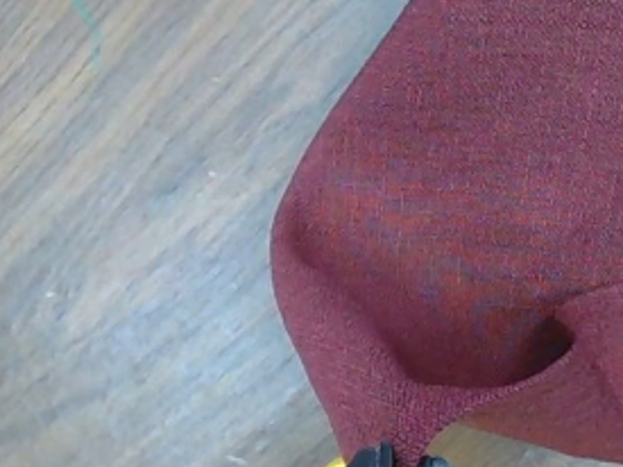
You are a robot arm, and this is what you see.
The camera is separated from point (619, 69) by 239 mm.
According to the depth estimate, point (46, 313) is 296 mm from the camera.
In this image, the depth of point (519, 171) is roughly 255 mm.
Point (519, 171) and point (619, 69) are 40 mm apart.
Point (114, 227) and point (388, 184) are 91 mm apart.
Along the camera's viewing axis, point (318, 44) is 285 mm out.
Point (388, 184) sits 261 mm from the camera.
